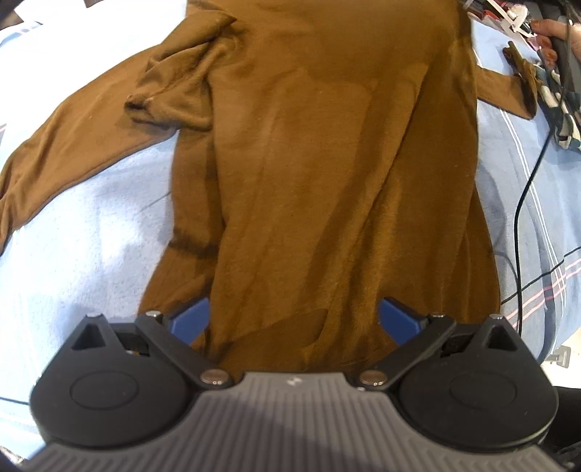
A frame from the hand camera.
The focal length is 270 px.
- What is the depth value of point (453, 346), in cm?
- It's 7.9 cm away.
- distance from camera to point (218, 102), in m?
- Maybe 0.210 m.
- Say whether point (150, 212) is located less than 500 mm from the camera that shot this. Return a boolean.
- True
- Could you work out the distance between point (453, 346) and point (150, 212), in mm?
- About 232 mm.
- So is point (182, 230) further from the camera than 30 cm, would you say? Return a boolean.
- False
